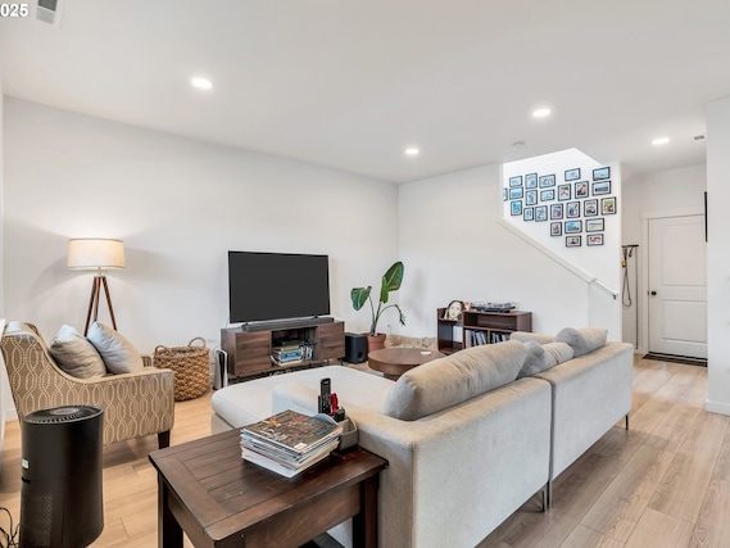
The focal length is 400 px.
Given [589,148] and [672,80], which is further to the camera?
[589,148]

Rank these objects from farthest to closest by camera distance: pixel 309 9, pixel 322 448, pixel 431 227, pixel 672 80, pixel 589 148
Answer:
pixel 431 227, pixel 589 148, pixel 672 80, pixel 309 9, pixel 322 448

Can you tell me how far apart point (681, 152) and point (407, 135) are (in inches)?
126

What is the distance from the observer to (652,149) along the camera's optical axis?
170 inches

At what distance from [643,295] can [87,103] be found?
266 inches

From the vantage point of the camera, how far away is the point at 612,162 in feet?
15.6

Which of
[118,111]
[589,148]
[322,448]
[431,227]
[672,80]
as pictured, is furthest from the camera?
[431,227]

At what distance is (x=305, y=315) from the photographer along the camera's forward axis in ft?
15.7

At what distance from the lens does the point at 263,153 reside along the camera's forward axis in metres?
4.69

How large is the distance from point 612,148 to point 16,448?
19.3 feet

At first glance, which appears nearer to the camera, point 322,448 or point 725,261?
point 322,448

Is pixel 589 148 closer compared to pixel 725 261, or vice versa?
pixel 725 261

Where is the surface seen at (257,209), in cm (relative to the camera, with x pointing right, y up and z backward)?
(-125, 75, -466)

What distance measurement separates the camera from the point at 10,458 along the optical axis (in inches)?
102

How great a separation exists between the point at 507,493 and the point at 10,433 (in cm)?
349

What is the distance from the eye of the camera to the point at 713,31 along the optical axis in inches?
87.2

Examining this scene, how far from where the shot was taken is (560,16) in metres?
2.12

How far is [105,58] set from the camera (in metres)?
2.62

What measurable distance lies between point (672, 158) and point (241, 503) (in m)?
5.75

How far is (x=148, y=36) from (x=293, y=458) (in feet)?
8.22

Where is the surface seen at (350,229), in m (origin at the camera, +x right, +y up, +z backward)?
(-0.19, 0.63, -5.60)

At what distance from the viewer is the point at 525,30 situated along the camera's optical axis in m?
2.25

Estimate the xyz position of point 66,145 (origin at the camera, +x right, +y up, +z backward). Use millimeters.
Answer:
(-2545, 1095, -3487)
